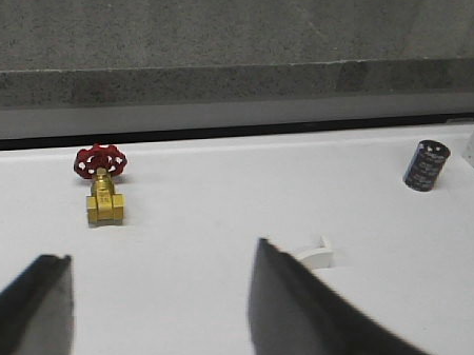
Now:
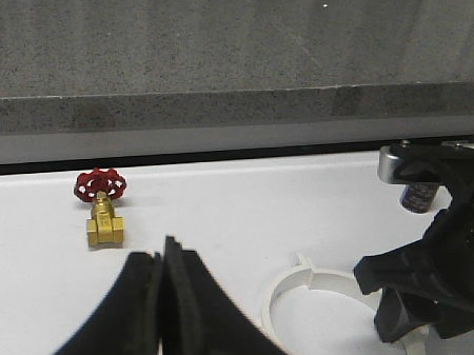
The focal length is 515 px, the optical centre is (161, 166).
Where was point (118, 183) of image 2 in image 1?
[118, 160]
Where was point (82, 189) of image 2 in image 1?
[82, 165]
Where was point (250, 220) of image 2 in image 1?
[251, 198]
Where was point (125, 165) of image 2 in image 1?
[126, 142]
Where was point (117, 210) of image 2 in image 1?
[117, 187]
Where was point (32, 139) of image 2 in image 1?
[30, 114]
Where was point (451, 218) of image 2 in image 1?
moved
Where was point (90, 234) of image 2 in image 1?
[89, 211]
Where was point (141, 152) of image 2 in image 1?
[142, 128]
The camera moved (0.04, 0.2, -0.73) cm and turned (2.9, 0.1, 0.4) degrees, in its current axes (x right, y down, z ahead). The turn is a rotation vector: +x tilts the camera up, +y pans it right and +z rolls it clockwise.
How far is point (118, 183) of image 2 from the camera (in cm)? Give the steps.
Same point in image 1: (118, 160)
Lens distortion: small
Corrected for the turn = (118, 160) rotated by (-2.9, -0.1, -0.4) degrees = (117, 186)
Parallax in y = 186 - 183 = 3 px, too small to triangulate
Depth ≈ 52.8 cm
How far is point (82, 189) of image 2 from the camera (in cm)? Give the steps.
Same point in image 1: (82, 165)
Lens distortion: small
Corrected for the turn = (82, 165) rotated by (-2.9, -0.1, -0.4) degrees = (81, 192)
Parallax in y = 192 - 189 = 3 px, too small to triangulate
Depth ≈ 53.4 cm
